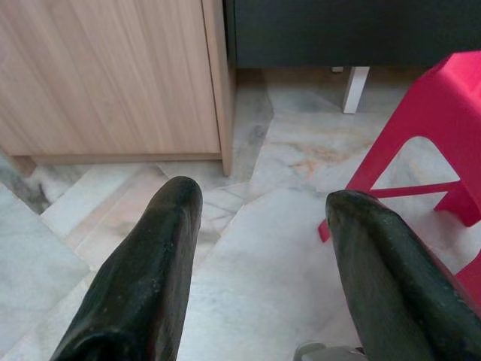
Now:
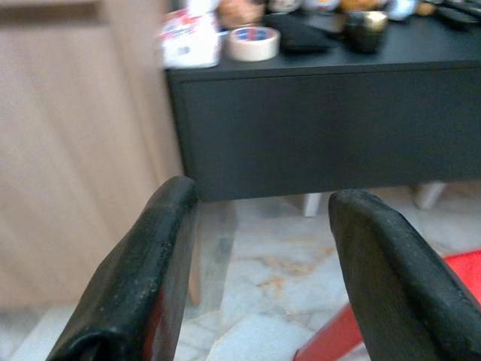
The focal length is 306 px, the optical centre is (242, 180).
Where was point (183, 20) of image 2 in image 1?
out of view
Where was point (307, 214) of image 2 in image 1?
[346, 111]
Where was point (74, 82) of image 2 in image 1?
out of view
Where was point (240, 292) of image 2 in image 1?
[270, 170]
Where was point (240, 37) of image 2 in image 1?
out of view
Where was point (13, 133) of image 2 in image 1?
out of view
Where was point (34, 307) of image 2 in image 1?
[79, 166]
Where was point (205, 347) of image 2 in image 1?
[233, 209]
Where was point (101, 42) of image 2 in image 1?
out of view
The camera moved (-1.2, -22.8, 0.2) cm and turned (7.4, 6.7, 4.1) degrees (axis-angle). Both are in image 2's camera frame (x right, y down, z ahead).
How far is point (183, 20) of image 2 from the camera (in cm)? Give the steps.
Match in image 1: out of view, so can't triangulate
Depth ≈ 53.5 cm
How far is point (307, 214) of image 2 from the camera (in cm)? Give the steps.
Match in image 1: (346, 111)
Lens distortion: small
Without the rotation = (346, 111) rotated by (-7.4, -6.7, -4.1) degrees = (302, 147)
Disparity in y = 147 - 214 = -67 px
Pixels from centre = 147 - 180 = -33 px
Depth = (focal length · move down - pixels from centre · move ahead) / disparity = (306 · (-22.8) - (-33) · 0.2) / (-67) = (-6976.8 - (-6.6)) / (-67) = -6970.2 / (-67) = 104.0 cm
